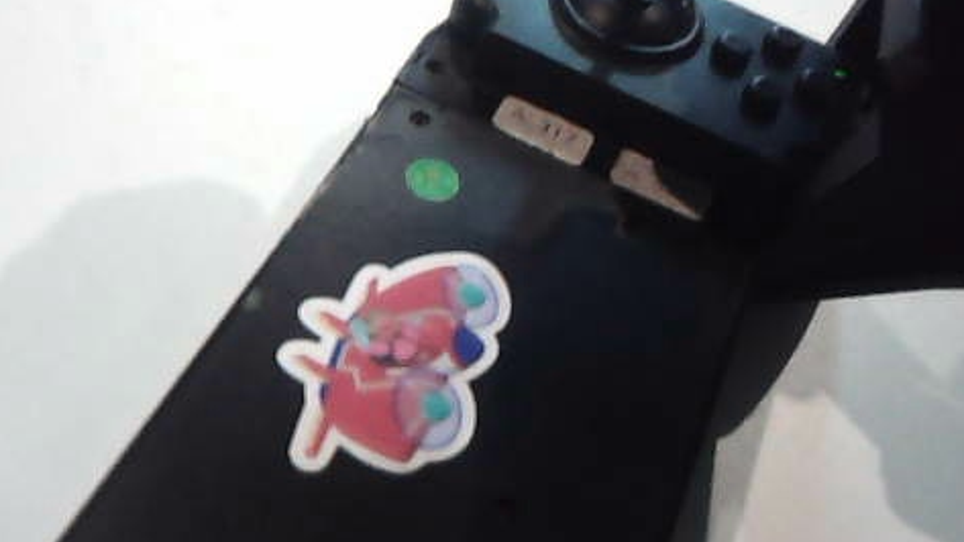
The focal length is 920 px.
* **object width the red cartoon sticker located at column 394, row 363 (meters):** 0.035
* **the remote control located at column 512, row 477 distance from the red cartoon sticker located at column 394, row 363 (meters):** 0.026
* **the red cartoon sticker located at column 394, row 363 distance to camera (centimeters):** 15.0
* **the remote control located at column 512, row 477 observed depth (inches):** 5.6
